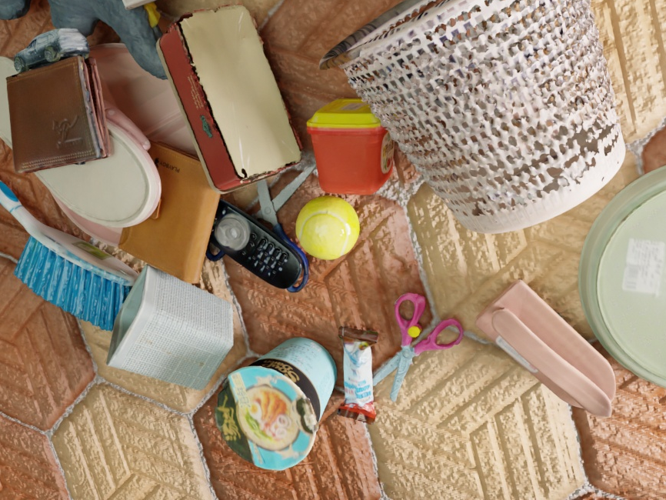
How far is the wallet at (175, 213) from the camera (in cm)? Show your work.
Edges: (193, 157), (155, 268)
Real span across the line of sight ~ 12.5 cm
Span in the image = sqrt((193 - 155)**2 + (268 - 157)**2) = 117 px
Focal length ~ 710 px
Depth = focal length * real span / span in the image = 710 * 12.5 / 117 = 75.9 cm
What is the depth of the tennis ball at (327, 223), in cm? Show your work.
Edges: (295, 227), (360, 227)
Real span across the line of sight ~ 6.6 cm
Span in the image = 360 - 295 = 65 px
Depth = focal length * real span / span in the image = 710 * 6.6 / 65 = 72.1 cm
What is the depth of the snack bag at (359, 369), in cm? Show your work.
Edges: (358, 328), (356, 419)
Real span across the line of sight ~ 9.8 cm
Span in the image = sqrt((358 - 356)**2 + (419 - 328)**2) = 91 px
Depth = focal length * real span / span in the image = 710 * 9.8 / 91 = 76.5 cm
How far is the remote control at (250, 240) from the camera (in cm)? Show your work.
Edges: (210, 235), (307, 277)
Real span across the line of sight ~ 11.3 cm
Span in the image = sqrt((307 - 210)**2 + (277 - 235)**2) = 106 px
Depth = focal length * real span / span in the image = 710 * 11.3 / 106 = 75.7 cm
